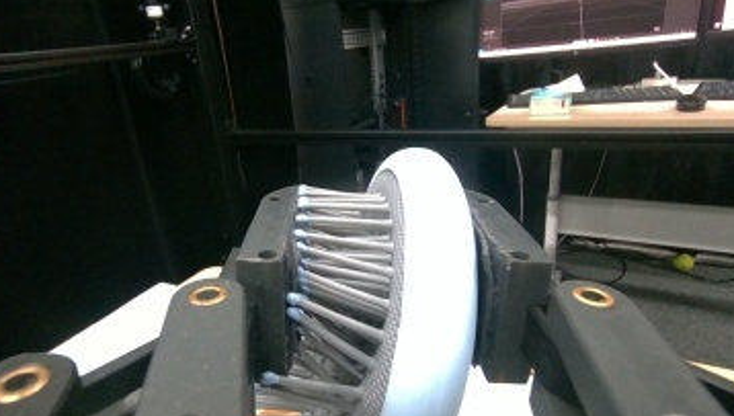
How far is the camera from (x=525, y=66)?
1.83 meters

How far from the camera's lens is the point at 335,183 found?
166.8 cm

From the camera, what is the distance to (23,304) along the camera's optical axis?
42.62 inches

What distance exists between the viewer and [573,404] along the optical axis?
0.226 ft

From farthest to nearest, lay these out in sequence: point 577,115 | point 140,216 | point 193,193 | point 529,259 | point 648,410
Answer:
point 193,193
point 140,216
point 577,115
point 529,259
point 648,410

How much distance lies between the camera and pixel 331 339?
0.09 metres

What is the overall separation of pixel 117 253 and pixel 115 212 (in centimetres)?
12.9

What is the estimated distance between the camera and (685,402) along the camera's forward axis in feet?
0.17

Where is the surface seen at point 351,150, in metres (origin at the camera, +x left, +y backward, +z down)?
(0.061, -1.713, -0.219)

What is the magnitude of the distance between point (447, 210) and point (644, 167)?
1.90m

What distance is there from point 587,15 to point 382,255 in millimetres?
1564

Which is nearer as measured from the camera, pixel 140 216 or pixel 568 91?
pixel 568 91

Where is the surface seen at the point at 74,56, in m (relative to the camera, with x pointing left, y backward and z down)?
(0.740, -1.081, -0.385)

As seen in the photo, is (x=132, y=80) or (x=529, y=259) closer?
(x=529, y=259)

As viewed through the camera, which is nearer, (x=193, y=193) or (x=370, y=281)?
(x=370, y=281)

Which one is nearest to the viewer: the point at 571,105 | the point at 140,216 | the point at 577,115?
the point at 577,115

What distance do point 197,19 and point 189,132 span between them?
0.37 meters

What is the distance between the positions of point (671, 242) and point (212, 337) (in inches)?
70.61

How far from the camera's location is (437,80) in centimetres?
170.7

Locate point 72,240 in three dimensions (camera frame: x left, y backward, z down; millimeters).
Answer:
(825, -1193, 92)

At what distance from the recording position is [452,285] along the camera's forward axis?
79 mm

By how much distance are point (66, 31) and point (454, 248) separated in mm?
1388

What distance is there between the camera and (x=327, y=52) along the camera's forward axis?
1.57m
